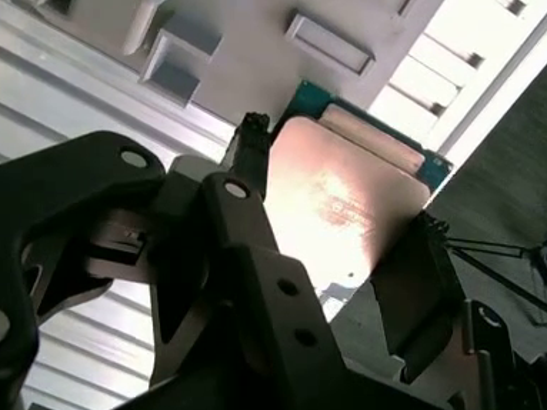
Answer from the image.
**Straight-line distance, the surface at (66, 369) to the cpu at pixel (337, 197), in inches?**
19.1 in

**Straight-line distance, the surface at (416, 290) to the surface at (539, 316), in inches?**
63.1 in

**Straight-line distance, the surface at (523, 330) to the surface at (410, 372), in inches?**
64.5 in

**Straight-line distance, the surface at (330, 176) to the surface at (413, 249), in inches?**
1.1 in

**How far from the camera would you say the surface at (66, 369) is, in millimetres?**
547 mm

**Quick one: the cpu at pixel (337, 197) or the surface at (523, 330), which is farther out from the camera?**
the surface at (523, 330)

